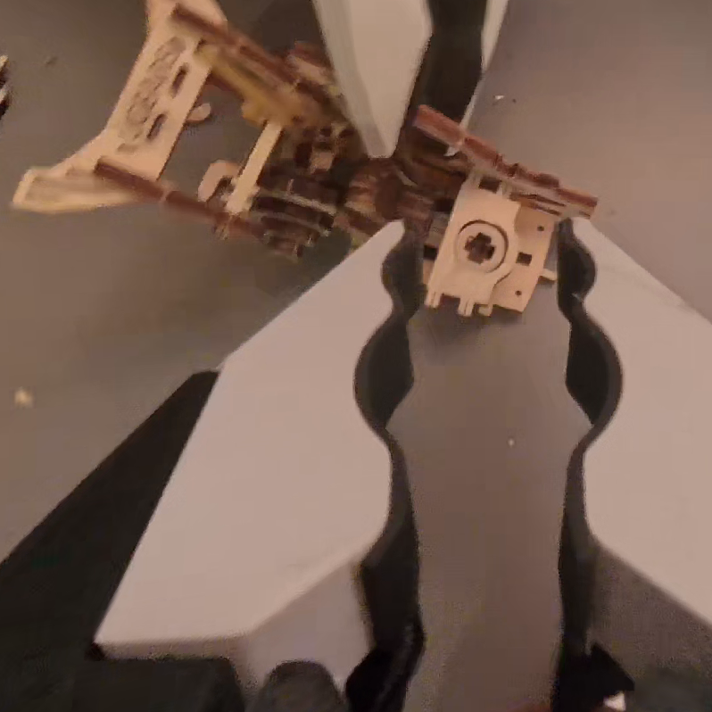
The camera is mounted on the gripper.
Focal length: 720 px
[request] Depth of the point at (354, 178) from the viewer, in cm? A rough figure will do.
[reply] 17 cm
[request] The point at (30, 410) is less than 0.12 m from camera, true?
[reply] no
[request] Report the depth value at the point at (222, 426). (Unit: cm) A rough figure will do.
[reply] 9 cm
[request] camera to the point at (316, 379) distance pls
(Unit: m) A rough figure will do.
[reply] 0.09 m
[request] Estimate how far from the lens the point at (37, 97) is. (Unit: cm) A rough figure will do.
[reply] 22 cm
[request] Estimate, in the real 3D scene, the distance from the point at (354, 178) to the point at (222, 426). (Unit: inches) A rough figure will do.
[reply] 4 in
